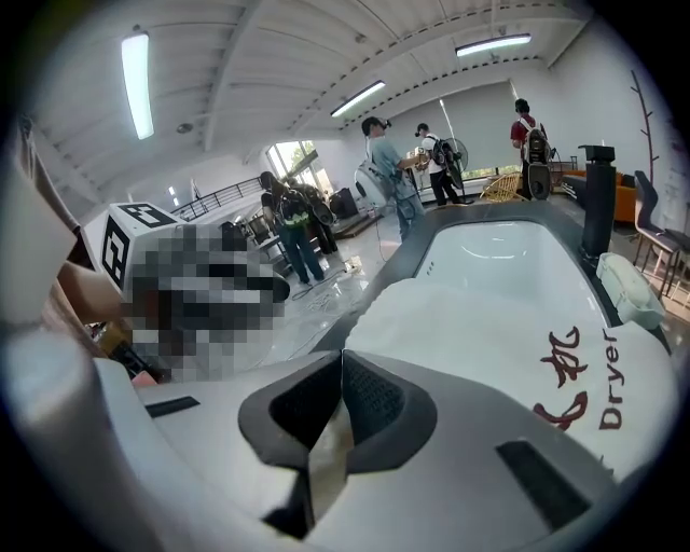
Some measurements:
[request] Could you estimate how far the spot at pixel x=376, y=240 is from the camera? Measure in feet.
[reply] 9.6
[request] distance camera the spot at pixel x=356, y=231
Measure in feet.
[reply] 12.3
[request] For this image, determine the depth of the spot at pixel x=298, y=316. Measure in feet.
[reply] 6.0
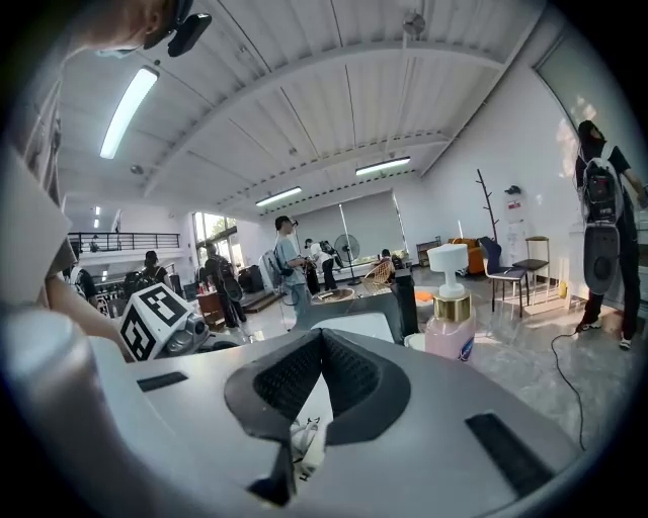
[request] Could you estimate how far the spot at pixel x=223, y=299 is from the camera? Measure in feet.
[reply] 8.6
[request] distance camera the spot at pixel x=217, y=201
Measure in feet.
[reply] 11.3
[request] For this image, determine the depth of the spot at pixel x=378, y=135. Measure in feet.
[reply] 7.8
